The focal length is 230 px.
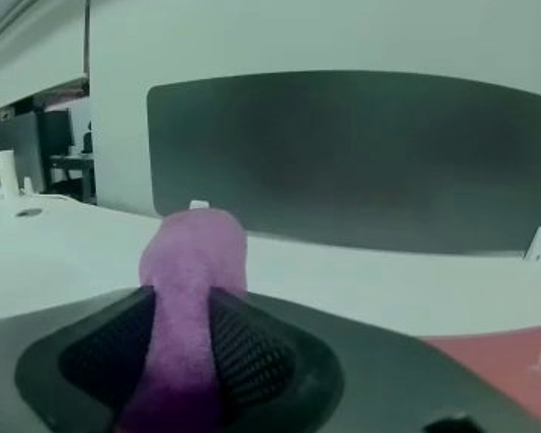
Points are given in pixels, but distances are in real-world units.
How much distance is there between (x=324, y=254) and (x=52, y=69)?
3.912ft

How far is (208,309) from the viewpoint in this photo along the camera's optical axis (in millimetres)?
107

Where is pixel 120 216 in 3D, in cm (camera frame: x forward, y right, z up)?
(40.0, -29.7, -1.0)

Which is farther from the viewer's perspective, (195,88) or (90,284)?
(195,88)

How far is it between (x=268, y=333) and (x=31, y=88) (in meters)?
1.368

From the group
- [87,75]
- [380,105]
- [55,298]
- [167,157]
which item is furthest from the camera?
[87,75]

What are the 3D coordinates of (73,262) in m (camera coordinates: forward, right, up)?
(0.241, -0.260, -0.077)

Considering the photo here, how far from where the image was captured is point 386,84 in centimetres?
26.9

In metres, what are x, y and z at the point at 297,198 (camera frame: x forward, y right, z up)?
(0.338, 0.038, 0.025)

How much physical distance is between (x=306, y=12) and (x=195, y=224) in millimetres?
607

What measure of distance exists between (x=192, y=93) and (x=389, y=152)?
287mm

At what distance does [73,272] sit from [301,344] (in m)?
0.299

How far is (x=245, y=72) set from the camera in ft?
1.703

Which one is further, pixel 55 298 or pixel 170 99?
pixel 170 99

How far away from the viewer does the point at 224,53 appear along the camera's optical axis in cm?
50.5

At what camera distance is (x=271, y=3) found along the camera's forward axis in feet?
1.467

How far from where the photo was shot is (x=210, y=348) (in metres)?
0.106

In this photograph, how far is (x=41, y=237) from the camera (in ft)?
0.884

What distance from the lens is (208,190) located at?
35.0 centimetres

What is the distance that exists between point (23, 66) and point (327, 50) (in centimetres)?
139.5

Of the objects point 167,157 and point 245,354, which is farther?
point 167,157

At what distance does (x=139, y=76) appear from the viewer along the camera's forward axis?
0.541 metres

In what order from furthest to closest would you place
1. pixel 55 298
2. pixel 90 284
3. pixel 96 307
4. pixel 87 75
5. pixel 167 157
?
pixel 87 75 → pixel 167 157 → pixel 90 284 → pixel 55 298 → pixel 96 307
